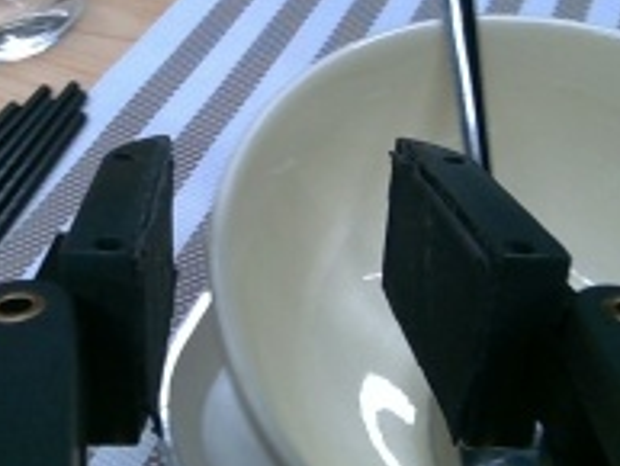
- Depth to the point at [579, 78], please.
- 15.6 cm.
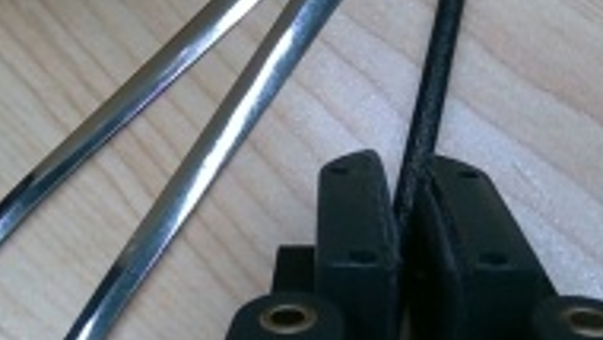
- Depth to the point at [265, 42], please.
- 13.2 cm.
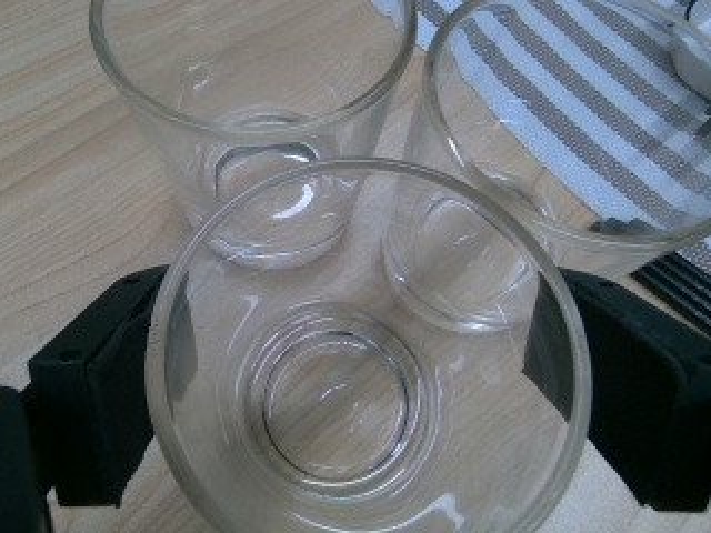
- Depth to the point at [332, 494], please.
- 13.0 cm.
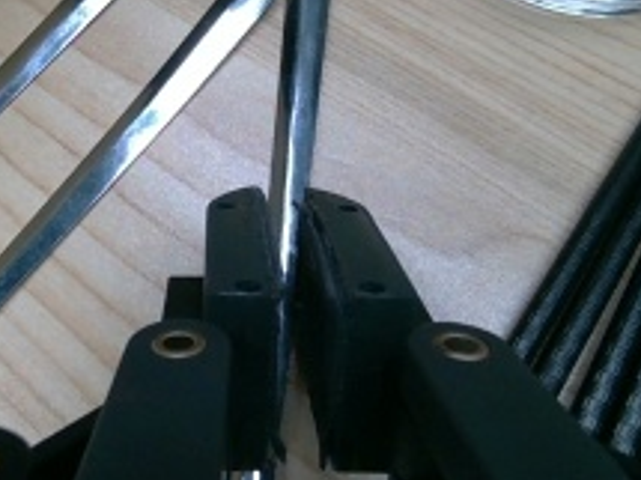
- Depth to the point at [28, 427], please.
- 9.9 cm.
